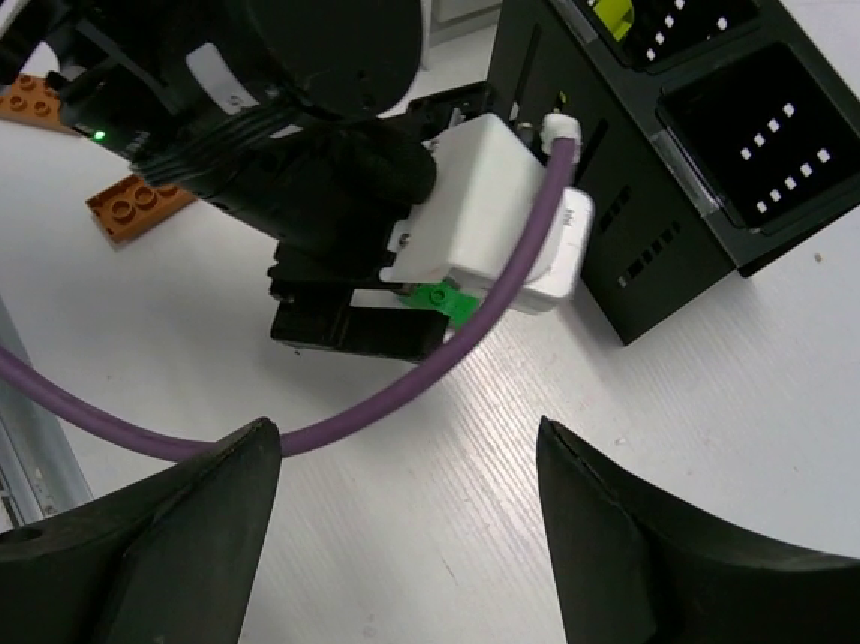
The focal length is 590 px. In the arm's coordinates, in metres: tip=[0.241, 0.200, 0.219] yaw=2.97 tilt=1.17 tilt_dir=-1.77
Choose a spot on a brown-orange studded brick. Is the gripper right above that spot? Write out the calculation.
Brown-orange studded brick: pixel (129, 208)
Spot straight below the gripper: (394, 493)
Error right in the picture ~ -0.173 m
Error up in the picture ~ 0.175 m
Picture right, in the arm's axes = (cos(yaw), sin(yaw)) = (cos(2.97), sin(2.97)) = (-0.985, 0.171)
Picture up, in the arm's axes = (-sin(yaw), cos(yaw)) = (-0.171, -0.985)
Move = error right * picture right + error up * picture up = -0.173 * (-0.985, 0.171) + 0.175 * (-0.171, -0.985) = (0.140, -0.202) m
Target = tip + move = (0.241, 0.200) + (0.140, -0.202) = (0.381, -0.002) m
Distance to move = sqrt(0.140**2 + (-0.202)**2) = 0.246 m
Lined up (within 0.02 m)? 0.246 >= 0.02, so no
